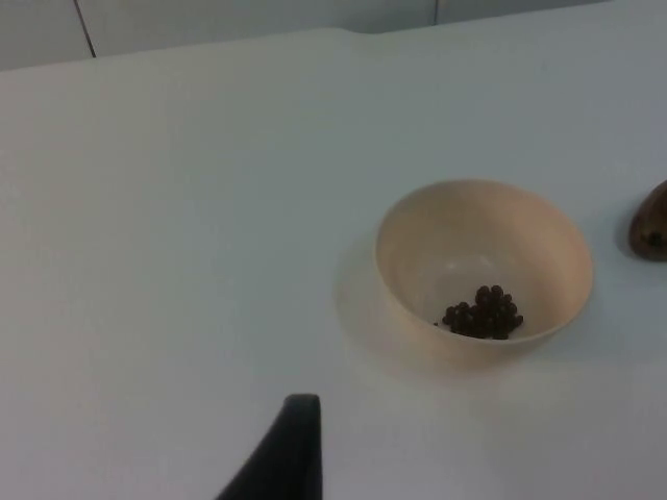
distance camera the bowl at <459, 250>
(Unit: cm) Reply in plain English.
Answer:
Seen from the camera, the bowl at <459, 250> lies at a depth of 50.5 centimeters.
How far back from the lens is the spot at pixel <614, 230> (cm)? Reply in plain English.
Answer:
From where the picture was taken, the spot at pixel <614, 230> is about 53.7 centimeters away.
Can you tell if the spot at pixel <20, 58> is more than 130 centimeters away from the camera?
Answer:
Nope
please estimate depth for the spot at pixel <526, 28>
(Unit: cm) Reply in plain English.
Answer:
The spot at pixel <526, 28> has a depth from the camera of 74.2 centimeters.
